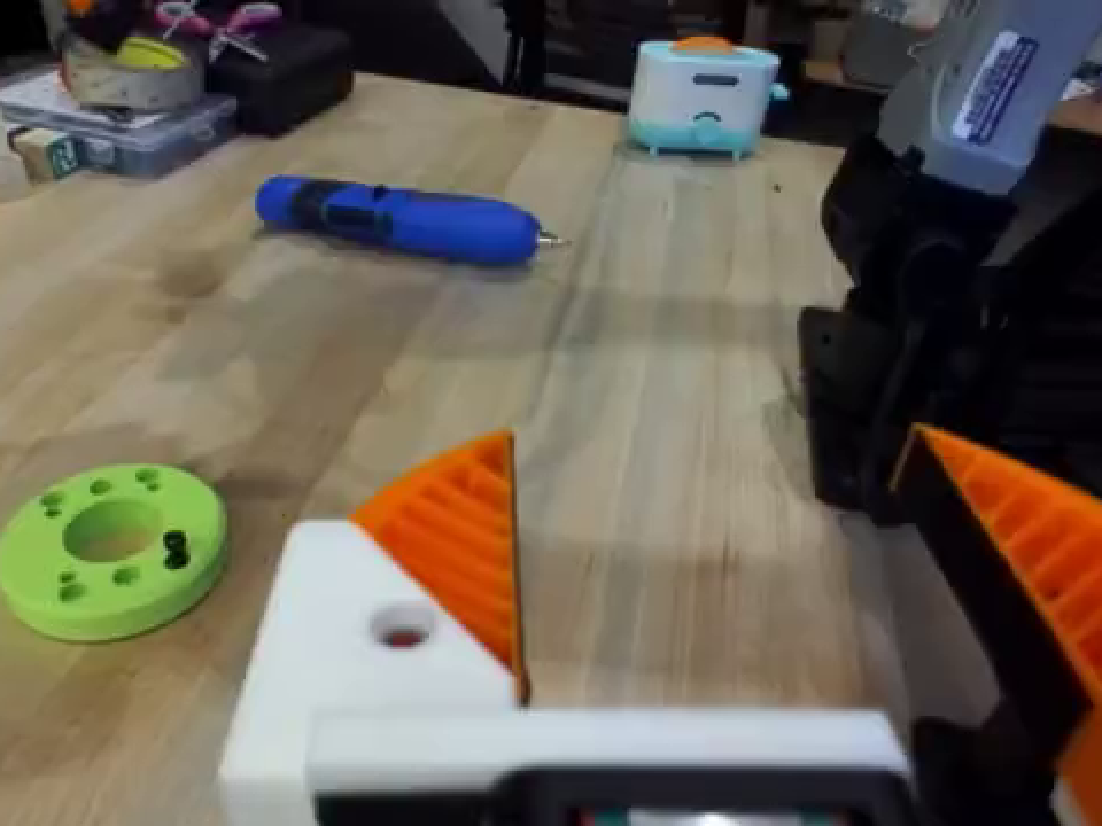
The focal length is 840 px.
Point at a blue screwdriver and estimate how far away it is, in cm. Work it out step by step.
Pixel: (478, 230)
Opposite edges: (257, 203), (562, 241)
Apparent size = √((562 − 257)² + (241 − 203)²) = 307 px
Actual size ≈ 22.6 cm
Distance from the camera = focal length × actual size / apparent size = 840 × 22.6 / 307 = 61.8 cm
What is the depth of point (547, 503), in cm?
41.1
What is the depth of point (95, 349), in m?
0.482
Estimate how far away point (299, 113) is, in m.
0.787
